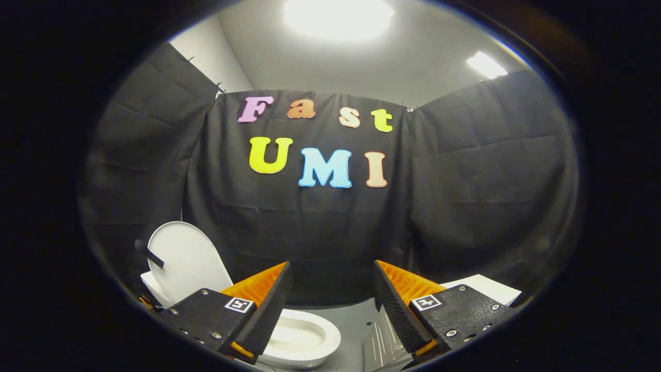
- What's the z-distance of the spot at (356, 297) from the camera? [centimetres] Leave out the unit.
= 104.8
- For the spot at (382, 90) and the spot at (387, 226), whose distance to the camera is larger?
= spot at (382, 90)
- Looking at this photo, would you say the spot at (323, 159) is nearer to the camera than the spot at (350, 72)?
= yes
- From where this photo was taken, how far away is the spot at (456, 93)? [centimetres] Leave out the unit.
= 84.6
- Range to the spot at (405, 145)? [centimetres] Leave out the unit.
= 127.0
